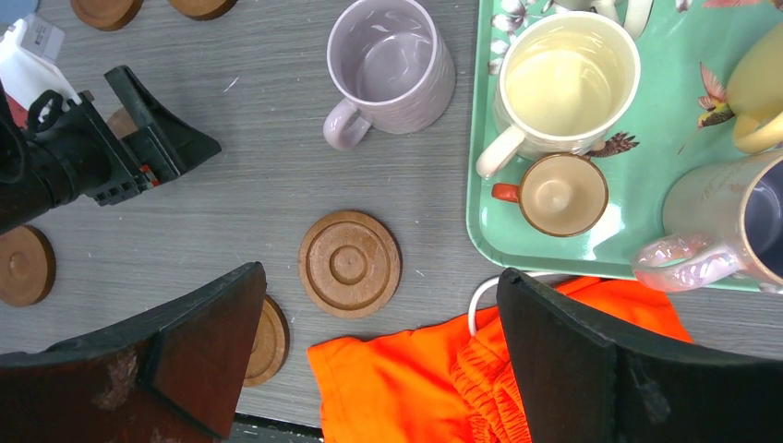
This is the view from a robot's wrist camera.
**Is the tool tip left of the orange cloth at x=416, y=385?
(A) Yes (B) No**
(A)

**How far does the tray at x=700, y=34 sit from the gripper fingertips?
(A) 17 cm (B) 36 cm**
(B)

**From the wrist camera, does the cream mug at x=724, y=198 show up left or right of the gripper?
(A) right (B) left**
(A)

**How far must you still advance to be level with the cream mug at x=724, y=198?
(A) 2 cm (B) 5 cm (C) 16 cm (D) 9 cm**
(D)

**Measure how far the lilac mug at x=390, y=62 is from the gripper's fingertips.
(A) 53 cm (B) 30 cm**
(B)

**Along the approach vector, what's the offset from the TCP to the orange cloth at x=416, y=385?
(A) 22 cm (B) 5 cm (C) 10 cm**
(B)

